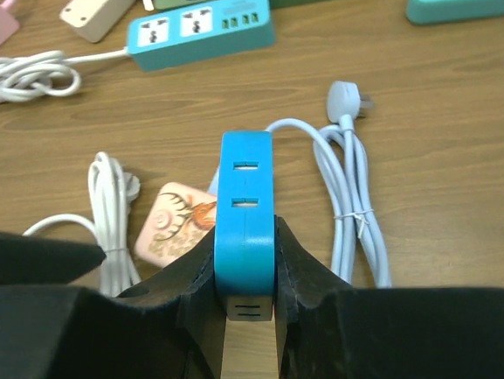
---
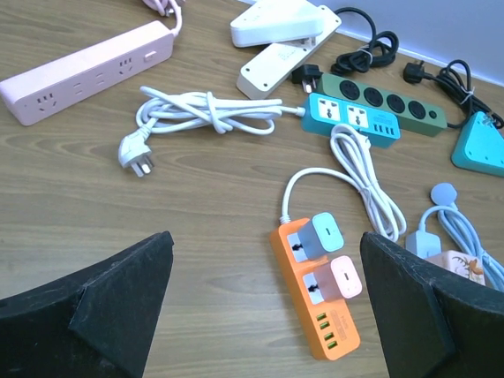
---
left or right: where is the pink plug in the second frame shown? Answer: Right.
